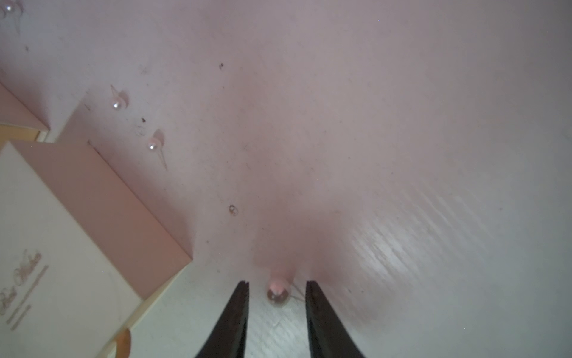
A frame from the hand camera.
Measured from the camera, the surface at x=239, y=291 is 0.085 m away.
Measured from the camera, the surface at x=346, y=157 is 0.100 m away.
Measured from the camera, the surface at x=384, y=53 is 0.095 m away.
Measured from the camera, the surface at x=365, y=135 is 0.098 m away.
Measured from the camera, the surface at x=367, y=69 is 0.097 m away.
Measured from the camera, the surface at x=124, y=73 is 0.120 m away.
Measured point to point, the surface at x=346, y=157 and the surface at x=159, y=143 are 0.105 m apart.
